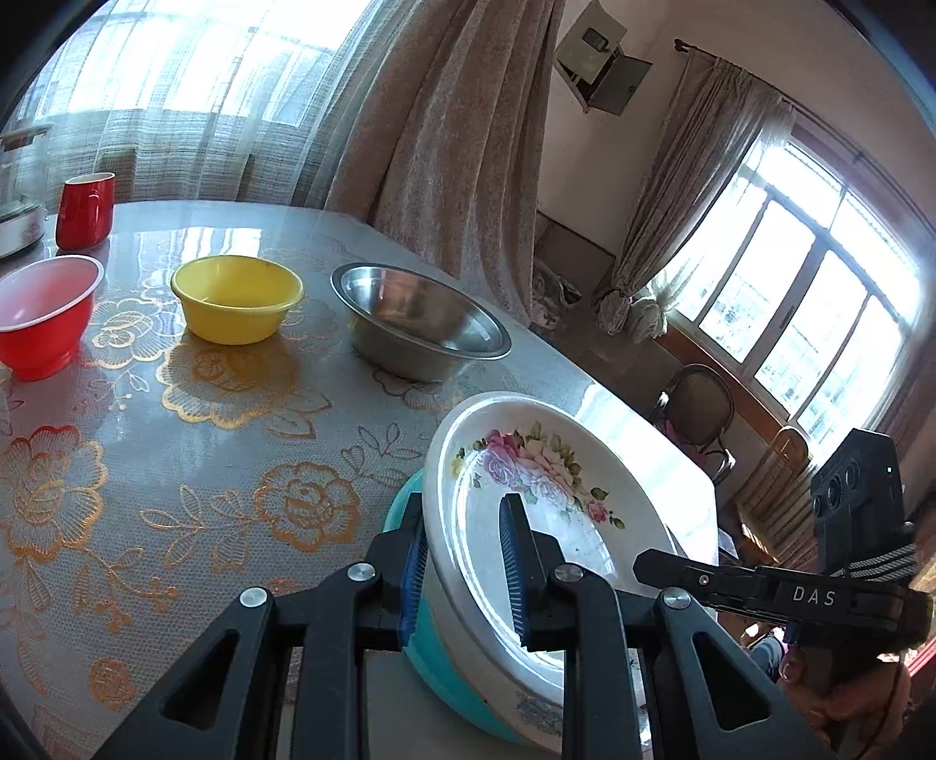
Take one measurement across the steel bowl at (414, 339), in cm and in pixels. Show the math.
True size ≈ 13.3 cm
Edges: (341, 300), (500, 358)
Apparent size = √((500 − 341)² + (358 − 300)²) = 169 px
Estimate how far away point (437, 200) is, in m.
0.889
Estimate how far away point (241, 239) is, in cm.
39.5
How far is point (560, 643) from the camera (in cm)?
6.3
